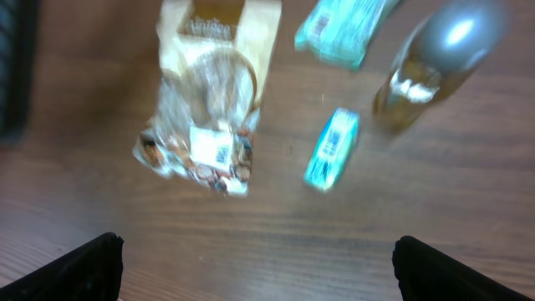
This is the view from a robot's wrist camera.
Question: Left/right offset of the brown PanTree snack pouch near (194,145) with respect to the end effector?
(a) left 8.3 centimetres
(b) right 8.3 centimetres
Answer: (a)

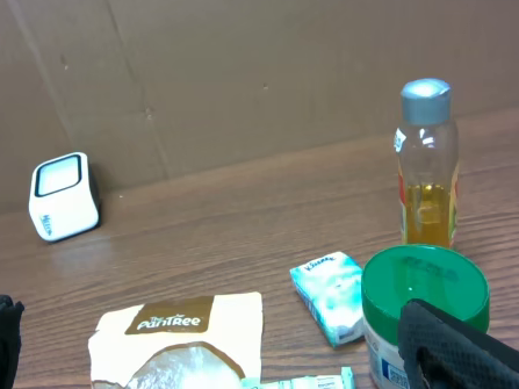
Question: Left/right offset of the small Kleenex tissue pack near (326,279) with respect to the end effector?
(a) left 8.8 centimetres
(b) right 8.8 centimetres
Answer: (b)

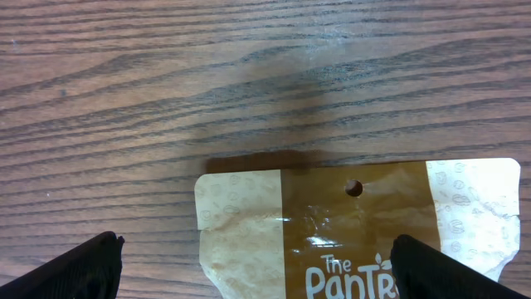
Question: Left/right offset of the brown PanTree snack pouch near (297,237) with respect to the end effector?
Answer: Right 1.5 centimetres.

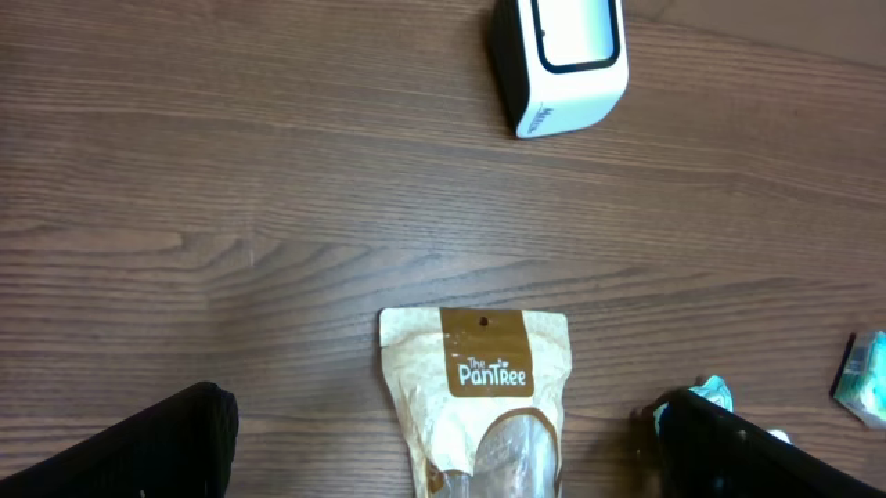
Question: Left/right offset of the brown PanTree snack pouch near (475,361) with respect to the end effector?
(a) right 2.1 centimetres
(b) left 2.1 centimetres
Answer: (a)

